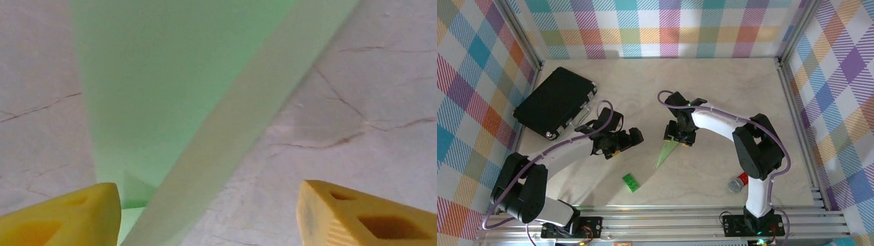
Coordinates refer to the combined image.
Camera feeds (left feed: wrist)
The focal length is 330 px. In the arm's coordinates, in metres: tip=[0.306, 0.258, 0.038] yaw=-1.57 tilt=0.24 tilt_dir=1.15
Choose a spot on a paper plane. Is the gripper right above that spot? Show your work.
Paper plane: at (190, 25)
Going straight down, the gripper lands at: (222, 153)
Offset right in the picture ≈ -0.010 m
Offset up in the picture ≈ 0.045 m
Picture right, in the arm's axes = (cos(yaw), sin(yaw)) = (cos(-1.57), sin(-1.57)) = (0.001, -1.000)
Picture up, in the arm's axes = (-sin(yaw), cos(yaw)) = (1.000, 0.001)
Move = offset right × picture right + offset up × picture up = -0.010 × (0.001, -1.000) + 0.045 × (1.000, 0.001) = (0.045, 0.010) m
Target = tip + move = (0.306, 0.258) + (0.045, 0.010) = (0.351, 0.268) m
Length of the move = √(0.045² + 0.010²) = 0.046 m
Lined up (within 0.02 m)? 0.046 ≥ 0.02, so no
